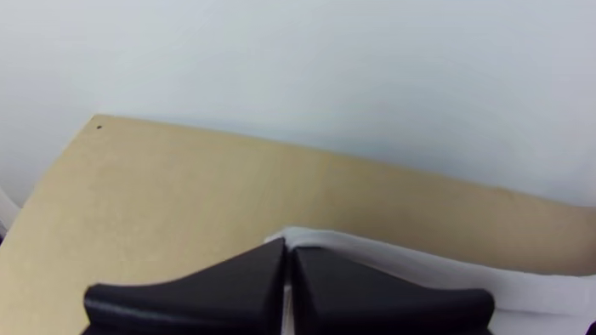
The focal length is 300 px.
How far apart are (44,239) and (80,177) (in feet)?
0.259

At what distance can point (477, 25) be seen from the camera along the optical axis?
24.8 cm

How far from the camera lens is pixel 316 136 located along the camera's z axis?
35.4 cm

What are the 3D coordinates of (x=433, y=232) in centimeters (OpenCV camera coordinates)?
(14.1, 6.8, 28.0)

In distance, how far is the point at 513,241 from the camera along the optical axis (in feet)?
0.948

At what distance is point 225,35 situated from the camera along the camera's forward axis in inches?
10.51

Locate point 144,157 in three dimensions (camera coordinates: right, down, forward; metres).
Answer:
(-0.160, -0.010, 0.277)

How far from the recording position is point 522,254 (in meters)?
0.276

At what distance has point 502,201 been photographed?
34.1 cm

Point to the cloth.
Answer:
(426, 268)

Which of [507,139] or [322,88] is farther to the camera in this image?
[507,139]

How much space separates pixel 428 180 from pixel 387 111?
0.325 ft

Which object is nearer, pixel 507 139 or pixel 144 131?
pixel 144 131

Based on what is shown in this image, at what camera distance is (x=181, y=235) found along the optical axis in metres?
0.226

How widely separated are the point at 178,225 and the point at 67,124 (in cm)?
28.0

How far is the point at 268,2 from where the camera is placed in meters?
0.245

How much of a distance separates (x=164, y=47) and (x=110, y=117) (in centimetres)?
12.0

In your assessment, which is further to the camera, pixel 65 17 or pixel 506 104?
pixel 506 104
